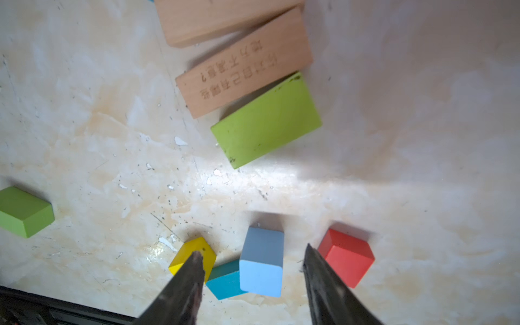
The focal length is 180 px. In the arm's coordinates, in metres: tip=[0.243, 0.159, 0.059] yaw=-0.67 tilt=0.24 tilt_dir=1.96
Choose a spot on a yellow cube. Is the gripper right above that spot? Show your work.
Yellow cube: at (199, 245)
Where the gripper would land: (269, 205)
Offset right in the picture ≈ -0.059 m
Offset up in the picture ≈ -0.042 m
Picture right, in the arm's axes = (cos(yaw), sin(yaw)) = (cos(-0.67), sin(-0.67)) = (0.784, -0.621)
Picture up, in the arm's axes = (-sin(yaw), cos(yaw)) = (0.621, 0.784)
Move = offset right × picture right + offset up × picture up = -0.059 × (0.784, -0.621) + (-0.042) × (0.621, 0.784) = (-0.072, 0.004) m
Goal = tip + move = (0.243, 0.159) + (-0.072, 0.004) = (0.171, 0.163) m
Length of the move = √((-0.072)² + 0.004²) = 0.072 m
Lined up (within 0.02 m)? 0.072 ≥ 0.02, so no
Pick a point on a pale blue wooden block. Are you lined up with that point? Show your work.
Pale blue wooden block: at (262, 251)
Where the gripper would land: (269, 205)
Offset right in the picture ≈ -0.001 m
Offset up in the picture ≈ -0.023 m
Picture right, in the arm's axes = (cos(yaw), sin(yaw)) = (cos(-0.67), sin(-0.67)) = (0.784, -0.621)
Picture up, in the arm's axes = (-sin(yaw), cos(yaw)) = (0.621, 0.784)
Move = offset right × picture right + offset up × picture up = -0.001 × (0.784, -0.621) + (-0.023) × (0.621, 0.784) = (-0.015, -0.017) m
Goal = tip + move = (0.243, 0.159) + (-0.015, -0.017) = (0.228, 0.142) m
Length of the move = √((-0.015)² + (-0.017)²) = 0.023 m
Lined up (within 0.02 m)? 0.023 ≥ 0.02, so no
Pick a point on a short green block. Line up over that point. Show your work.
Short green block: at (280, 115)
Where the gripper would land: (269, 205)
Offset right in the picture ≈ 0.006 m
Offset up in the picture ≈ 0.066 m
Picture right, in the arm's axes = (cos(yaw), sin(yaw)) = (cos(-0.67), sin(-0.67)) = (0.784, -0.621)
Picture up, in the arm's axes = (-sin(yaw), cos(yaw)) = (0.621, 0.784)
Move = offset right × picture right + offset up × picture up = 0.006 × (0.784, -0.621) + 0.066 × (0.621, 0.784) = (0.046, 0.048) m
Goal = tip + move = (0.243, 0.159) + (0.046, 0.048) = (0.289, 0.207) m
Length of the move = √(0.046² + 0.048²) = 0.066 m
Lined up before the move (within 0.02 m)? 0.066 ≥ 0.02, so no
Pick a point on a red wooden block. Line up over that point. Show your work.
Red wooden block: at (345, 252)
Where the gripper would land: (269, 205)
Offset right in the picture ≈ 0.056 m
Offset up in the picture ≈ -0.019 m
Picture right, in the arm's axes = (cos(yaw), sin(yaw)) = (cos(-0.67), sin(-0.67)) = (0.784, -0.621)
Picture up, in the arm's axes = (-sin(yaw), cos(yaw)) = (0.621, 0.784)
Move = offset right × picture right + offset up × picture up = 0.056 × (0.784, -0.621) + (-0.019) × (0.621, 0.784) = (0.032, -0.050) m
Goal = tip + move = (0.243, 0.159) + (0.032, -0.050) = (0.275, 0.109) m
Length of the move = √(0.032² + (-0.050)²) = 0.059 m
Lined up before the move (within 0.02 m)? 0.059 ≥ 0.02, so no
